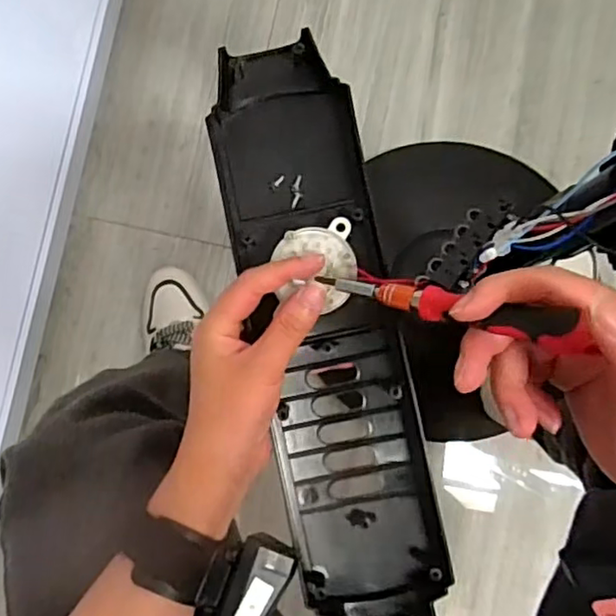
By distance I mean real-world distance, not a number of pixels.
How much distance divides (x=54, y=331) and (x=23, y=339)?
0.11m

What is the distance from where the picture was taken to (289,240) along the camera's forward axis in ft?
1.19

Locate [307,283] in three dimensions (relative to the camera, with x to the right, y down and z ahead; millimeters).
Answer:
(-1, -14, 350)

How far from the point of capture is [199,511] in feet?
1.11

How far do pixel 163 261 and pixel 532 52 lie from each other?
2.031ft

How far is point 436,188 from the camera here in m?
0.91

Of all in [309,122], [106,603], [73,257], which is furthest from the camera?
[73,257]

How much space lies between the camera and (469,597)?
0.87m

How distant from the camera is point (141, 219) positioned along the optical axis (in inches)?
35.28

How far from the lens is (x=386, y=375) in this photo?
396 millimetres

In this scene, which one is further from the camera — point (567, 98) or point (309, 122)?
point (567, 98)

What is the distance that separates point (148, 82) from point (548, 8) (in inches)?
23.61

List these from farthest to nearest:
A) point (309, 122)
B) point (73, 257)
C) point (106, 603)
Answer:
point (73, 257) > point (309, 122) > point (106, 603)

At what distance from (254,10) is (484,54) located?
1.141 feet

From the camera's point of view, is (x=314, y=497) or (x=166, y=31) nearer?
(x=314, y=497)

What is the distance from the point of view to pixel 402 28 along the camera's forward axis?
3.046 ft

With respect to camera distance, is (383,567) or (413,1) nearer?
(383,567)

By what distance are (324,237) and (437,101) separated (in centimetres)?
63.7

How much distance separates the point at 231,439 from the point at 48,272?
1.812 ft

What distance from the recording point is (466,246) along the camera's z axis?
41.0cm

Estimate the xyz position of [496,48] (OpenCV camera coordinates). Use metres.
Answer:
(0.271, -0.378, 0.923)

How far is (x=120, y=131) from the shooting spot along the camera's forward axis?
0.91m

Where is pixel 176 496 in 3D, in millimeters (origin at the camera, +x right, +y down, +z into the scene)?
(-73, 103, 336)
